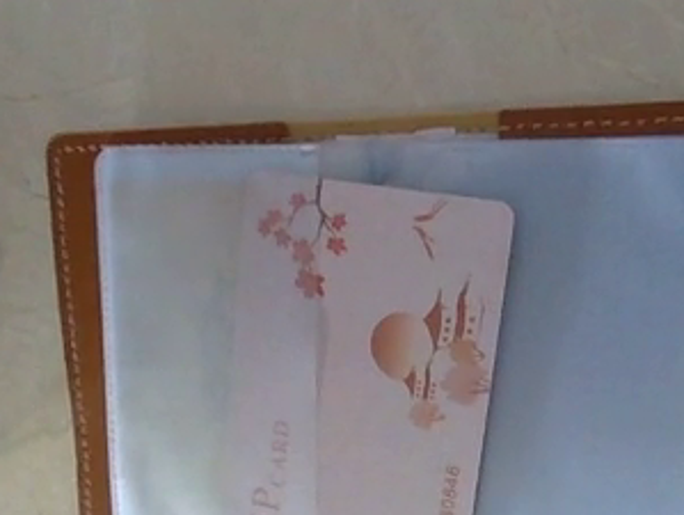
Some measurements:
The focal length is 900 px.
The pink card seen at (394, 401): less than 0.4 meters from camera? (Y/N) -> Y
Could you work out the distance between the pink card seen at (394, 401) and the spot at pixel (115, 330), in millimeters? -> approximately 65 millimeters
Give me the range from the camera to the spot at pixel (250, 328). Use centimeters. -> approximately 18.3 centimeters
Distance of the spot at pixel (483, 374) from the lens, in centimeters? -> approximately 16.4 centimeters
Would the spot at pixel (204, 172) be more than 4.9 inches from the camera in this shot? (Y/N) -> Y
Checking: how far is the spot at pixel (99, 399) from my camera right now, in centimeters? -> approximately 20.3 centimeters
